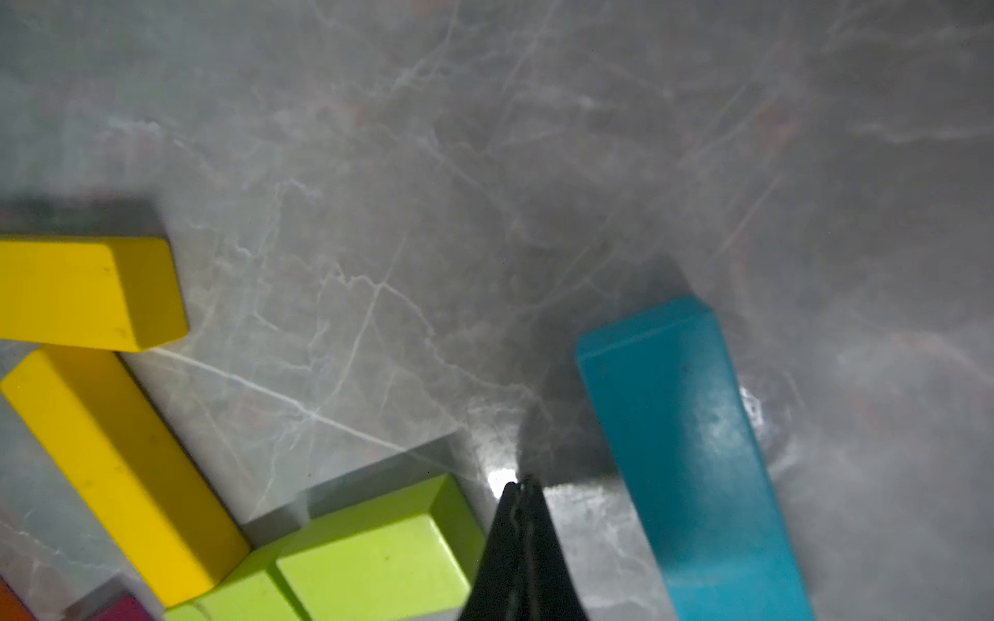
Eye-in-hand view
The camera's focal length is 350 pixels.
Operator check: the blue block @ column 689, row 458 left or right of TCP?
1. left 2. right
2. right
